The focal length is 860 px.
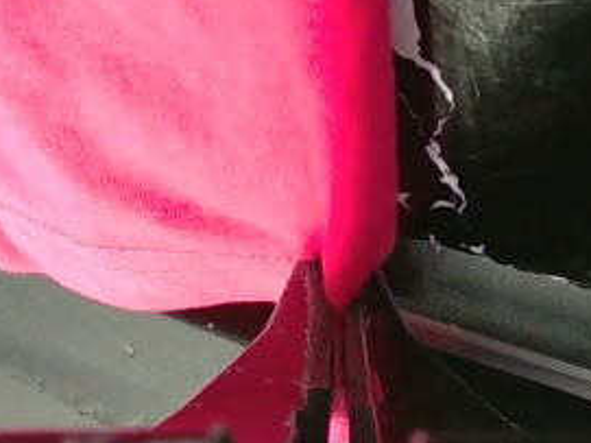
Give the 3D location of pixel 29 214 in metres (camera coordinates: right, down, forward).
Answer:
(-0.053, -0.002, 0.175)

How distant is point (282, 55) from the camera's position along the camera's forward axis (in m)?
0.11

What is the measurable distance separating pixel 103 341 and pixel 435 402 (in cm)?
14.6

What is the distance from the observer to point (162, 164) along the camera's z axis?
14.2 centimetres

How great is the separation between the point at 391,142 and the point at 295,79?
1.5 cm

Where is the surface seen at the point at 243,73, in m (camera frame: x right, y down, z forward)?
(-0.007, -0.021, 0.119)

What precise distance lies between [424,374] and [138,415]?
154 mm

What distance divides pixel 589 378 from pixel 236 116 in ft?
0.21

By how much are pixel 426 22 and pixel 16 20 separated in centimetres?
7.2

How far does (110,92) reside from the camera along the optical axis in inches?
5.41

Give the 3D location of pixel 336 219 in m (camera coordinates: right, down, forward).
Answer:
(0.006, 0.000, 0.119)

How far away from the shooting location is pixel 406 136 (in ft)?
0.38

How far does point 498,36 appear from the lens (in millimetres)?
95

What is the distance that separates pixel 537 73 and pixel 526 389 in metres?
0.06

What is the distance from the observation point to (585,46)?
3.54 inches

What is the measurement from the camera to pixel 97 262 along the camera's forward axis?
6.83 inches

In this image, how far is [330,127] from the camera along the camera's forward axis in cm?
11.2

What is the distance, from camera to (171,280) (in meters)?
0.17
